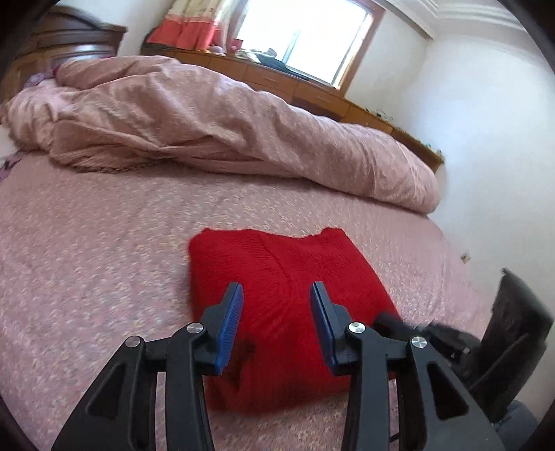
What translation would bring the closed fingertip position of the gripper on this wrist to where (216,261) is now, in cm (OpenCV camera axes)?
(-5.7, -0.8, 6.5)

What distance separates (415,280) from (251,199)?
0.395 m

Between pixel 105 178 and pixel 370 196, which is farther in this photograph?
pixel 370 196

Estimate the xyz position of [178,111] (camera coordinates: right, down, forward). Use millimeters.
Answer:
(-184, -224, 317)

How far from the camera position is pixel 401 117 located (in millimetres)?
2073

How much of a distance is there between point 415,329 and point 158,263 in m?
0.294

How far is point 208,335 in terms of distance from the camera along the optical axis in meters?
0.075

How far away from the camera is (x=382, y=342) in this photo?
0.066 meters

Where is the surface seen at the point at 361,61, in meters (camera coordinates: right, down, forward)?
(1.012, -2.088, 1.809)

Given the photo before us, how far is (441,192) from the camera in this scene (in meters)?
1.561

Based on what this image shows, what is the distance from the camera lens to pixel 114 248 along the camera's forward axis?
220 millimetres

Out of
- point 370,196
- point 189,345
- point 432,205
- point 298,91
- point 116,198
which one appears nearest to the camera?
point 189,345

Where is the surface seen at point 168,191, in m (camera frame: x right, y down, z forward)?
(-0.192, -0.074, 0.334)

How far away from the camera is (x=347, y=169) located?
502 mm

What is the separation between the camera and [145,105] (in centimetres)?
30.2

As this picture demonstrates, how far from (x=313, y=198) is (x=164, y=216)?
0.324m

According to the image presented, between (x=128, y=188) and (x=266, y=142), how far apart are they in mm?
275

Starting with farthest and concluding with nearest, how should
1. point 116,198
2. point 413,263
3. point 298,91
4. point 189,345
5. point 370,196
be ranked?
point 298,91, point 370,196, point 413,263, point 116,198, point 189,345

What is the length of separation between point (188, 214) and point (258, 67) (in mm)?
1983

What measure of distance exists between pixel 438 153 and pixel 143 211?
2296 mm

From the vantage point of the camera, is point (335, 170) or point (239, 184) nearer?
point (239, 184)

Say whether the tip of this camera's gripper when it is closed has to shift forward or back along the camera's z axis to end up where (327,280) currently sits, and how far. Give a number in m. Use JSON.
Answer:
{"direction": "forward", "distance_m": 0.091}

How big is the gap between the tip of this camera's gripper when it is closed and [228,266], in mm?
78

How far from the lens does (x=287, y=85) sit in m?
1.718

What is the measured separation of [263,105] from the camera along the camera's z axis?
1.224ft

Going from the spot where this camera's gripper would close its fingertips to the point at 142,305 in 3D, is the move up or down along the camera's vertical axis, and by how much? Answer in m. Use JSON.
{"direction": "down", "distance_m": 0.043}

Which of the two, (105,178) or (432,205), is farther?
(432,205)
